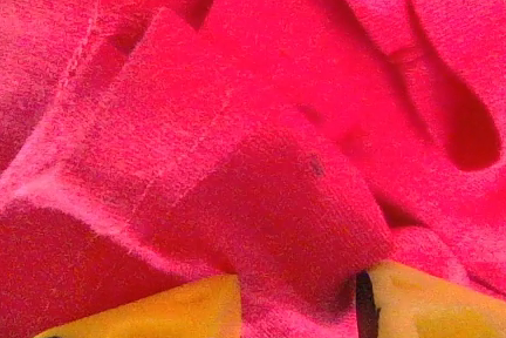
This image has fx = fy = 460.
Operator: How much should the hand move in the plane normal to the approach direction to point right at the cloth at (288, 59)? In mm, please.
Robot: 2 millimetres to the left, then 44 millimetres up.
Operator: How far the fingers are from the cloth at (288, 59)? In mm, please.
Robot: 45 millimetres.
